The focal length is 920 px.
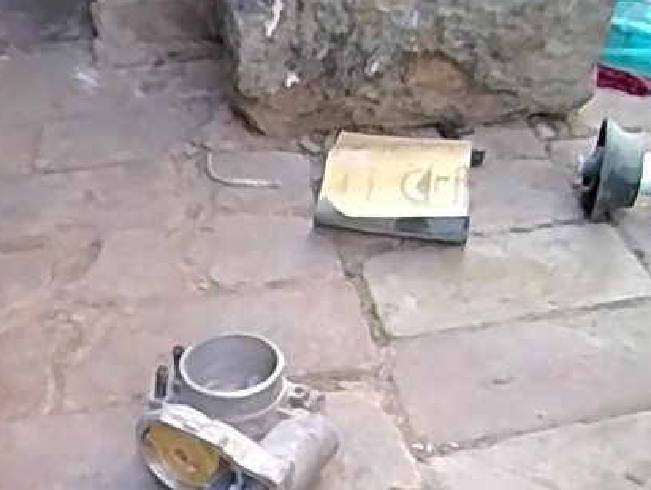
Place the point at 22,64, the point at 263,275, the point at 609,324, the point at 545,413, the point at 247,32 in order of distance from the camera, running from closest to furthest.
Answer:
the point at 545,413
the point at 609,324
the point at 263,275
the point at 247,32
the point at 22,64

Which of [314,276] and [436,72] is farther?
[436,72]

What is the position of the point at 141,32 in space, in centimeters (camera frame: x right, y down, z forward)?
(-21.9, -25.2, 115.2)

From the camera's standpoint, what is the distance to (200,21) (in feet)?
3.706

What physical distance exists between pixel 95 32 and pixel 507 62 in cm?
52.9

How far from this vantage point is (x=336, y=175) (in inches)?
34.58

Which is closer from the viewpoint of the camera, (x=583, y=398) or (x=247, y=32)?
(x=583, y=398)

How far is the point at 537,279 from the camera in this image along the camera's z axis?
0.768 m

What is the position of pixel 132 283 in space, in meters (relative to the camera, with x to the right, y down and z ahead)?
(-0.163, 0.033, 0.792)

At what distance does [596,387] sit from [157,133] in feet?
1.851

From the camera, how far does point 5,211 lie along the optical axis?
89.3cm

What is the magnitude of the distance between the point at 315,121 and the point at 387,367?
34.1 cm

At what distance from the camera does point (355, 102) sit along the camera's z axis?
0.939 meters

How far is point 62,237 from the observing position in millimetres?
856

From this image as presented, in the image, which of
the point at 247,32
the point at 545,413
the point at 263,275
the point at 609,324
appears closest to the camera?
the point at 545,413

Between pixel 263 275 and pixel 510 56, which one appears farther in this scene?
pixel 510 56

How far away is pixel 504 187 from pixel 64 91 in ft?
1.745

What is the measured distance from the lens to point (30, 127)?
3.324 ft

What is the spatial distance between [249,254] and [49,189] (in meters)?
0.233

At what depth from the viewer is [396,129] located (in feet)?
3.169

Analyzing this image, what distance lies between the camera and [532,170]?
91.3cm

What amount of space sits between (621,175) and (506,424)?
0.270 metres

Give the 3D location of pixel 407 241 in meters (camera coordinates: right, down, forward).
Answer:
(0.073, -0.002, 0.814)
